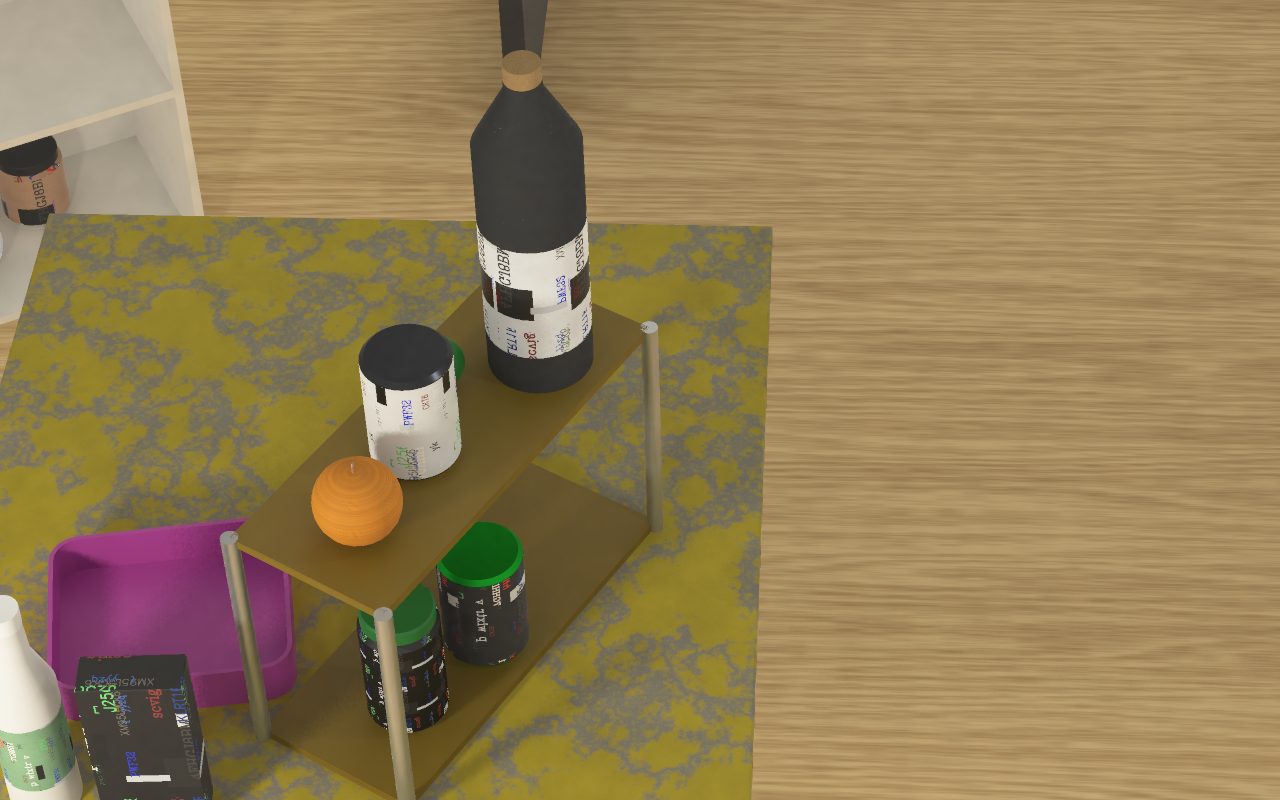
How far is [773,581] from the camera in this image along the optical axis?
356.8 cm

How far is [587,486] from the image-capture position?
9.169 feet

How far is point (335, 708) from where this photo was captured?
2.61 metres

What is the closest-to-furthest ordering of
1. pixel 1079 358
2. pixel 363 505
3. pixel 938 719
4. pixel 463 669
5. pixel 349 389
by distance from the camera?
pixel 363 505, pixel 463 669, pixel 349 389, pixel 938 719, pixel 1079 358

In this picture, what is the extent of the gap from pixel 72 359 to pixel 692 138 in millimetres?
1382

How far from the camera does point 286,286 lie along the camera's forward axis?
2.99m

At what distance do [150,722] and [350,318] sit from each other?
2.055 ft

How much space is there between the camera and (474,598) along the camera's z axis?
2570 mm

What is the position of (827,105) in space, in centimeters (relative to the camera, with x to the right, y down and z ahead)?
(25.3, -39.8, 417.2)

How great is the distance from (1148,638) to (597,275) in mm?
885

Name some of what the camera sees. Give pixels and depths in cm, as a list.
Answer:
- jar (412, 659): 251.6 cm
- tray (167, 609): 269.9 cm

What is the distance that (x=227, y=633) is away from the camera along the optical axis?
105.41 inches

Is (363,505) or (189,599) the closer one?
(363,505)

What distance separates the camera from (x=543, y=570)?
106.79 inches

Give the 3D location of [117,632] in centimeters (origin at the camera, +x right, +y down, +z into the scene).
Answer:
(-45.4, 20.2, 268.1)

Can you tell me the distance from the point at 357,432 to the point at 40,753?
14.26 inches

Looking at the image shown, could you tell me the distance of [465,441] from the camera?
2.49 meters

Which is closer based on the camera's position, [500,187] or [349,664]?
[500,187]
